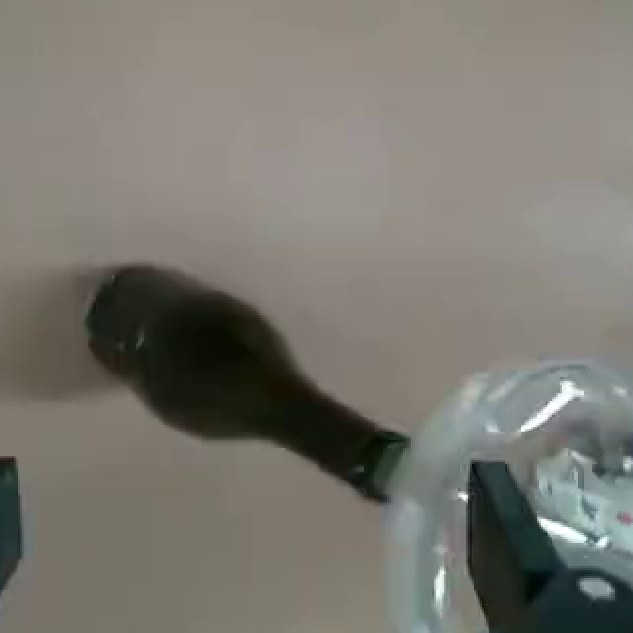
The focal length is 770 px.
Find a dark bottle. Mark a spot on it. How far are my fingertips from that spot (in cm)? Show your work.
Where the fingertips would meet: pixel (248, 471), depth ≈ 15.6 cm
Dark bottle: pixel (199, 354), depth ≈ 40.1 cm
Ahead = object depth - fingertip depth = 40.1 - 15.6 = 24.5 cm
Right of the fingertips ≈ -3.8 cm
Down from the fingertips ≈ 1.8 cm
Distance = √(ahead² + right² + down²) = √(24.5² + (-3.8)² + 1.8²) = 24.9 cm
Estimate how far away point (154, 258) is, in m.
0.551
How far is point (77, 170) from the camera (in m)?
0.518
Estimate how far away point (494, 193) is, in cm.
71.0
